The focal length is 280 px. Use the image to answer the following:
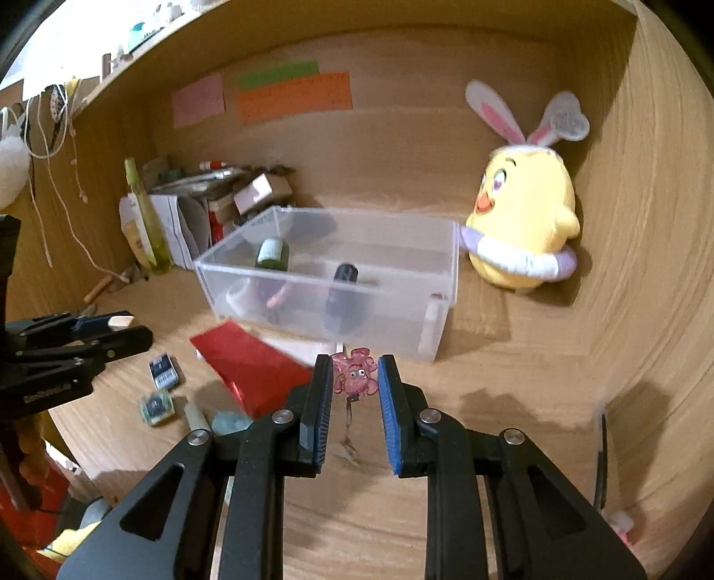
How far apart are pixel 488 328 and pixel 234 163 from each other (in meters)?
0.50

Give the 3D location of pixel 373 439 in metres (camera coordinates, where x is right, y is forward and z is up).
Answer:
(0.016, 0.182, -0.105)

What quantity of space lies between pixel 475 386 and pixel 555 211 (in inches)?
6.78

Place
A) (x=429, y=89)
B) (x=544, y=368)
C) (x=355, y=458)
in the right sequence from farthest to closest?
(x=429, y=89) → (x=544, y=368) → (x=355, y=458)

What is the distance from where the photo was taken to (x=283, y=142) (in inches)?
15.90

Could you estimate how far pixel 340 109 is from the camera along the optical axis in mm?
351

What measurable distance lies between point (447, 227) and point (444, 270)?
0.06 metres

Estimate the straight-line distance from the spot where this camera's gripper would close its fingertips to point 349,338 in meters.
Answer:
0.12

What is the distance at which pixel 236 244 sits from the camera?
31.5cm

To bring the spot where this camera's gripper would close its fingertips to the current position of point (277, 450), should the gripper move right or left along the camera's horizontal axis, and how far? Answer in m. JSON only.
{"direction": "left", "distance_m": 0.021}

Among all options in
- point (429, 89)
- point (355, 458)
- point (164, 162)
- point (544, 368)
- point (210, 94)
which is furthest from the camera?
point (164, 162)

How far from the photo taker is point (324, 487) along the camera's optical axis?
153mm

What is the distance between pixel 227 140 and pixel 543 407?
0.60 meters

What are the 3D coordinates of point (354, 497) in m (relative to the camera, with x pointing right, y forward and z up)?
(0.002, 0.146, -0.132)

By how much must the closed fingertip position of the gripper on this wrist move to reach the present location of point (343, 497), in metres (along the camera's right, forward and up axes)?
(-0.006, 0.017, -0.096)

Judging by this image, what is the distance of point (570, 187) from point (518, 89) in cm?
18.2

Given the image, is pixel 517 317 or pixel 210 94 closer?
pixel 517 317

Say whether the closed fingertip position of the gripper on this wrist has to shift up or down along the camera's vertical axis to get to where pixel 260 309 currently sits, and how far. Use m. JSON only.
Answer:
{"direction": "up", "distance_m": 0.023}

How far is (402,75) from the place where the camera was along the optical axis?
11.64 inches

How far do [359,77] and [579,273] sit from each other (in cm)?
40.2

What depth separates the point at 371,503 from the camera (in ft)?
0.47

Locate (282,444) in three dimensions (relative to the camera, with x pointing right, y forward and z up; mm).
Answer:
(-19, 67, -41)

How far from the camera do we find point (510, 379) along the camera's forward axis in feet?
0.69

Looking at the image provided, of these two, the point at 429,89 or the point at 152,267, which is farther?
the point at 152,267

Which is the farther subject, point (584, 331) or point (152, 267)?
point (152, 267)

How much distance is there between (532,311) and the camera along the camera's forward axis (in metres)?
0.28

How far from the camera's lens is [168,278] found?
39.6 cm
